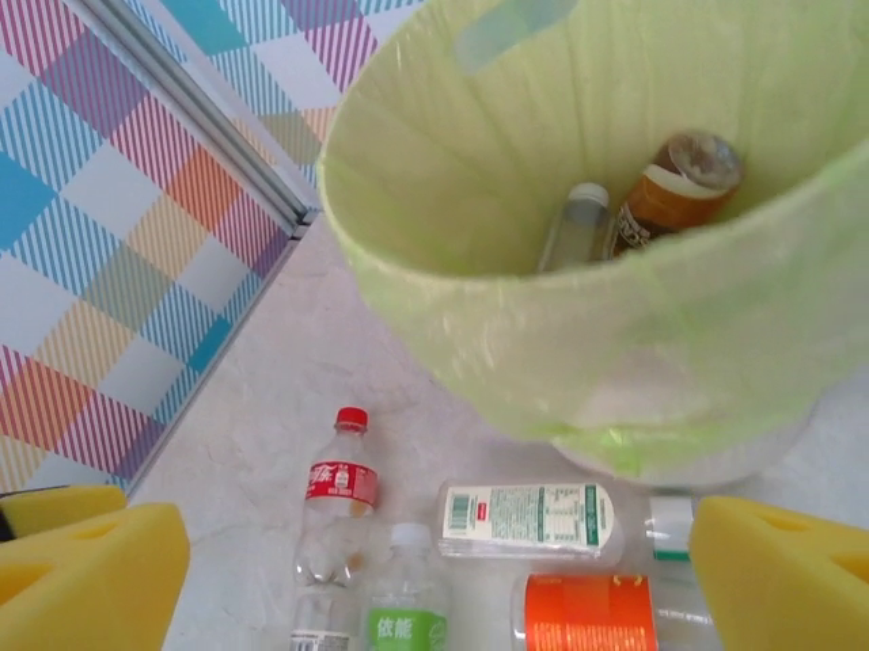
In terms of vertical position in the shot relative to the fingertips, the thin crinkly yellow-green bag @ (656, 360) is further up.
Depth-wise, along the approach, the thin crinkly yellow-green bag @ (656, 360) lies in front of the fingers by 3.9 inches.
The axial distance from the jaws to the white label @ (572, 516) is 7.6 inches.
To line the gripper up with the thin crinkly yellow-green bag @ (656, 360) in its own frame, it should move 3.1 inches to the right and 0.9 inches down.
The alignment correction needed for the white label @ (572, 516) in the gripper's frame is 3.7 inches to the right and 7.7 inches down.
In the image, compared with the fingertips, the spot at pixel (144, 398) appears higher.
